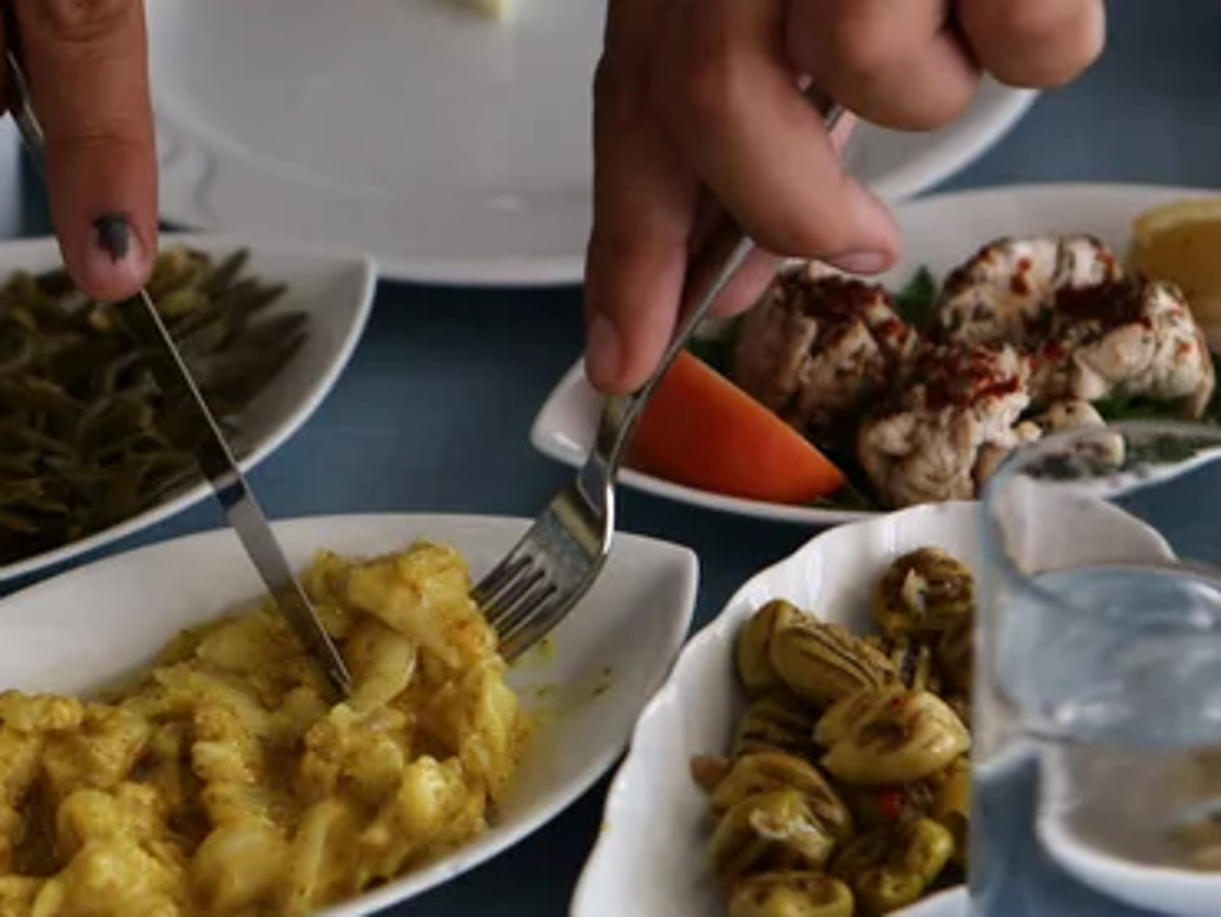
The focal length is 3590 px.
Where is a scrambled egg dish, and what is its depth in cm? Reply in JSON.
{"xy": [202, 783], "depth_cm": 72.8}
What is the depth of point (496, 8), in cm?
103.2
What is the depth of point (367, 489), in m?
0.855
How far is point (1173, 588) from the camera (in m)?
0.643
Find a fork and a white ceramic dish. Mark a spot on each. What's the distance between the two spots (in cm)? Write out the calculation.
Fork: at (595, 486), depth ≈ 76.6 cm
White ceramic dish: at (117, 644), depth ≈ 78.6 cm
Gap across the image ≈ 10.9 cm
Depth gap = 78.6 − 76.6 = 2.0 cm
Straight-line distance = √(gap across the image² + depth gap²) = √(10.9² + 2.0²) = 11.1 cm
